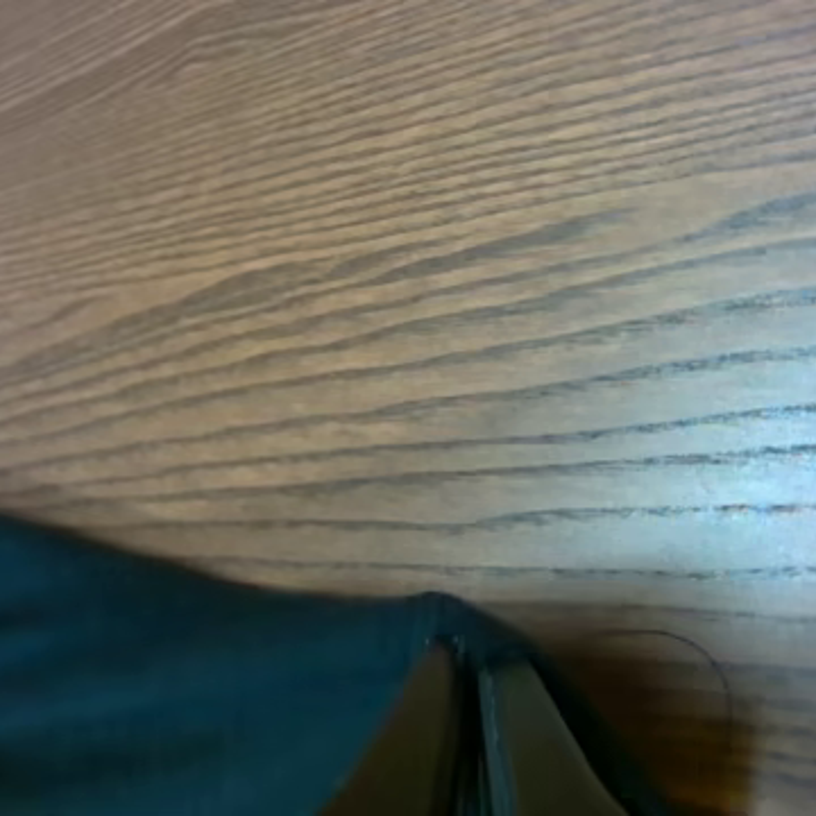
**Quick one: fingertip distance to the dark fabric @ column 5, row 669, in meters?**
0.212 m

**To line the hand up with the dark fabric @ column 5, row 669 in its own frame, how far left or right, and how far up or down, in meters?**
0.151 m to the left, 0.105 m down

